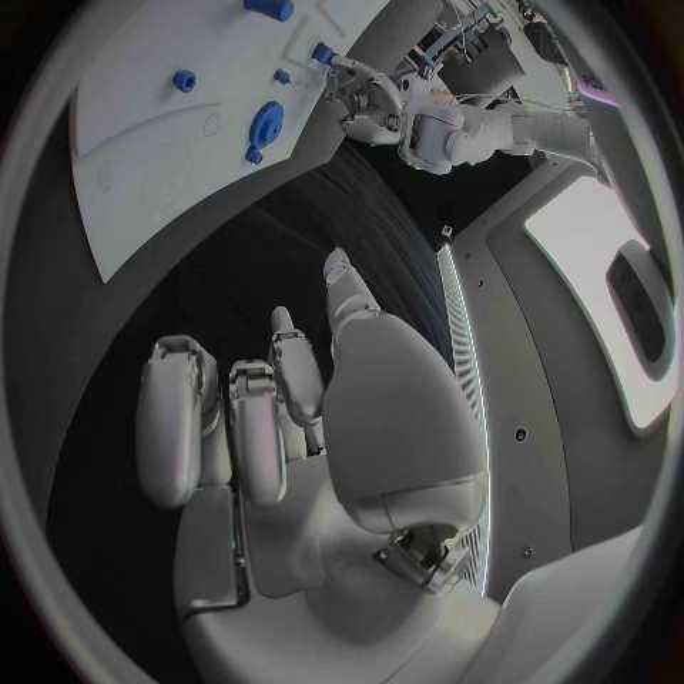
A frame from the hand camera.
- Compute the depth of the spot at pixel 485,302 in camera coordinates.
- Approximately 64.1 inches.
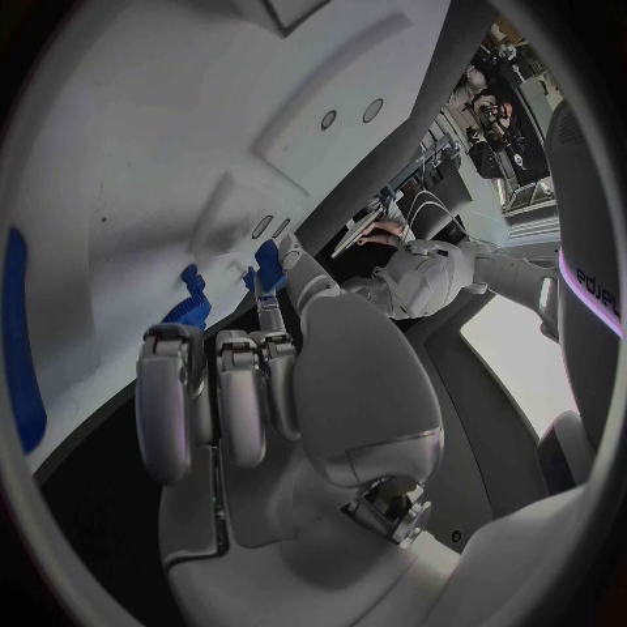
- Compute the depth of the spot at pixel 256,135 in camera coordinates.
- Approximately 2.8 inches.
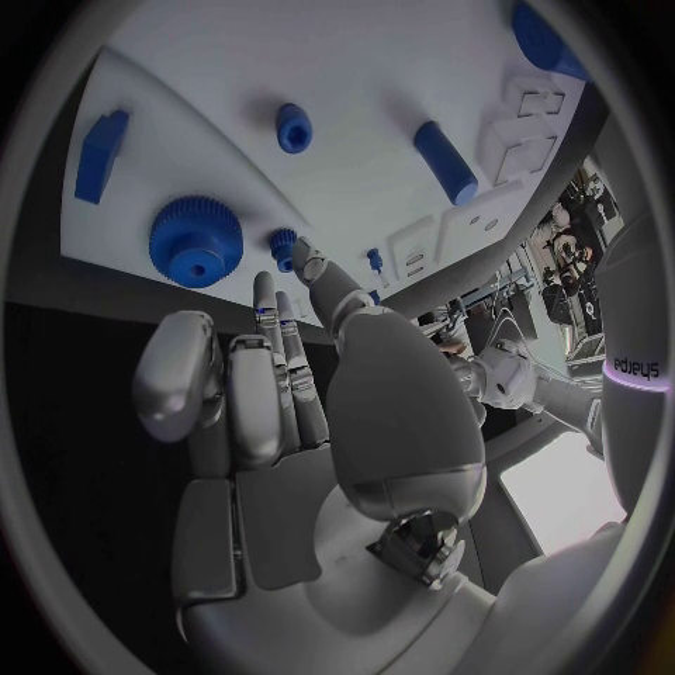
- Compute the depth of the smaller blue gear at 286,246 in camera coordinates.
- Approximately 4.9 inches.
